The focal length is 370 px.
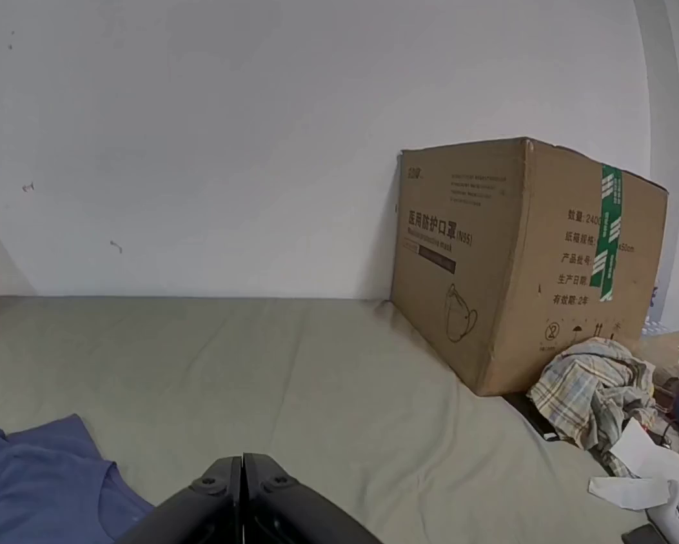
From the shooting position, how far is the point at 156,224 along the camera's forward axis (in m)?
1.038

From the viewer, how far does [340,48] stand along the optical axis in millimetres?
1017

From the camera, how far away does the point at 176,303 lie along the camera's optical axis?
3.356 feet

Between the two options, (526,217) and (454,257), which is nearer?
(526,217)

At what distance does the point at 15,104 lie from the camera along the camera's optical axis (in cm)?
81.7

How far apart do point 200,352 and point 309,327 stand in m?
0.302

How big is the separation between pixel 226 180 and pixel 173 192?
16.7 cm

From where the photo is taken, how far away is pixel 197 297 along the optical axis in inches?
42.59

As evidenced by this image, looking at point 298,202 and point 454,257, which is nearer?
point 454,257

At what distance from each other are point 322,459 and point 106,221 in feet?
3.246

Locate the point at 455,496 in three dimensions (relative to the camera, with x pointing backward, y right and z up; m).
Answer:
(-0.423, 0.172, -0.290)

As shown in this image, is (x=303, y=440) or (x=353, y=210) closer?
(x=303, y=440)

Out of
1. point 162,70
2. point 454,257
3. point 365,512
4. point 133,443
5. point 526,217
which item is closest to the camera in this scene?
point 365,512

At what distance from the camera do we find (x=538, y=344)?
2.244ft

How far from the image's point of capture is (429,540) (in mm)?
351

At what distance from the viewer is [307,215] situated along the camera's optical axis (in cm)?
113.3

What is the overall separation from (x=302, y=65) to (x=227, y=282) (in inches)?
28.54

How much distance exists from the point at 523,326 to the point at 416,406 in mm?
260

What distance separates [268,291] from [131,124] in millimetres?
695

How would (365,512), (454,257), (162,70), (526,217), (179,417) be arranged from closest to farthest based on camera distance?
(365,512) < (179,417) < (526,217) < (454,257) < (162,70)

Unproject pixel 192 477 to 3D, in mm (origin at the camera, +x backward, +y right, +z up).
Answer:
(-394, -178, -266)

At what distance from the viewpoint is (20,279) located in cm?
95.8

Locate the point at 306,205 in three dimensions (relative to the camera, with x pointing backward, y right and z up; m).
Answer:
(-1.126, -0.097, 0.206)
